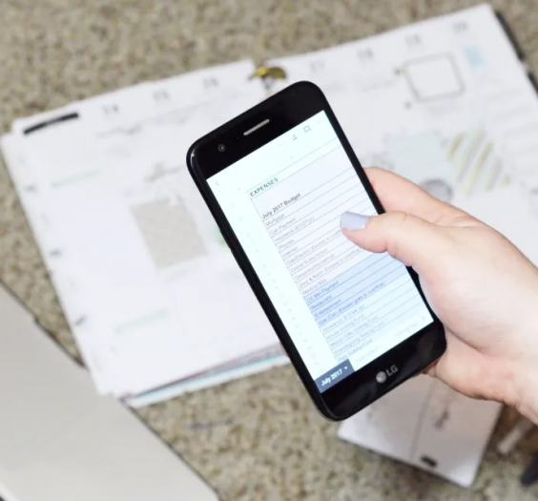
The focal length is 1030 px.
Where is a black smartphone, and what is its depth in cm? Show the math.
Pixel: (310, 251)
Endpoints: (247, 111), (384, 391)
Size in pixels = sqrt((384 - 247)**2 + (391 - 111)**2) = 312 px
Physical size ~ 15.6 cm
Distance = focal length * physical size / size in pixels = 1030 * 15.6 / 312 = 51.5 cm
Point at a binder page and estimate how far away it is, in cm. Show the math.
Pixel: (143, 230)
Endpoints: (120, 93), (166, 382)
Size in pixels = sqrt((166 - 120)**2 + (382 - 93)**2) = 293 px
Physical size ~ 17.7 cm
Distance = focal length * physical size / size in pixels = 1030 * 17.7 / 293 = 62.2 cm
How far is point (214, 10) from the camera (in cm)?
67.8
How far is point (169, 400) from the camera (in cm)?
60.8
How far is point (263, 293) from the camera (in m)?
0.509
